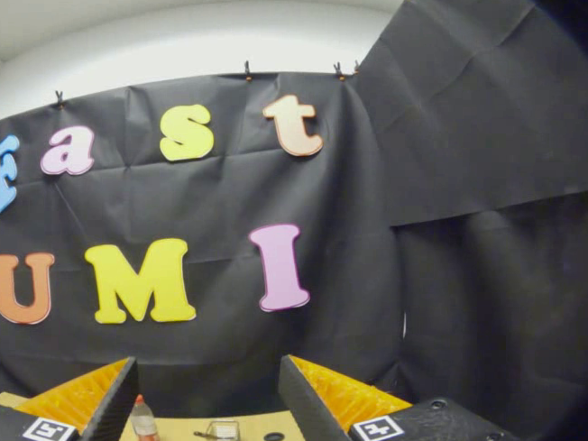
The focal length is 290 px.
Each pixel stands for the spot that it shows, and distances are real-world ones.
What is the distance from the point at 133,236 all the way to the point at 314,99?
0.911m

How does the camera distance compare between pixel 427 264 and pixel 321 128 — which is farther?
pixel 321 128

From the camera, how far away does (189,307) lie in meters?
0.855

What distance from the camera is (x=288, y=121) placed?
1040 millimetres

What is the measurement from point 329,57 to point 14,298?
1.817 m

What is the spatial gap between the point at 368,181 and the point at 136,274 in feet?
2.876

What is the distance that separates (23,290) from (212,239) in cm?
76.9

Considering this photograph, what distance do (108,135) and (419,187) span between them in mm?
1113

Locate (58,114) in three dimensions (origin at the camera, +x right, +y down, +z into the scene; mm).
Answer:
(-956, -561, 855)

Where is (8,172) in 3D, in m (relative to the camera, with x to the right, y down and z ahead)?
(-1.124, -0.256, 0.733)

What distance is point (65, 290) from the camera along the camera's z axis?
29.56 inches

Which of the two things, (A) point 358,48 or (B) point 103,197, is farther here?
(A) point 358,48

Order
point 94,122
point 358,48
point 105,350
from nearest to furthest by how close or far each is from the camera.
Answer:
point 105,350 → point 94,122 → point 358,48

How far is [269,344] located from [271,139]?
82.0cm

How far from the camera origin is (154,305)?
2.727ft

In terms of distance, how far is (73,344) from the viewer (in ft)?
2.319

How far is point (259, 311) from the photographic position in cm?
89.3

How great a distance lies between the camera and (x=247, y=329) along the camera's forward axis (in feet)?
2.861

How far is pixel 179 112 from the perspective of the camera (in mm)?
965

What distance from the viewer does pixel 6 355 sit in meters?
0.563

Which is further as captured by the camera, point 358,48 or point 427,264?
point 358,48

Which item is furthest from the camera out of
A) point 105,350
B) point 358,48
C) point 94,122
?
point 358,48

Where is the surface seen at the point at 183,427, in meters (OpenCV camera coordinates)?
(-0.277, 0.731, 0.622)
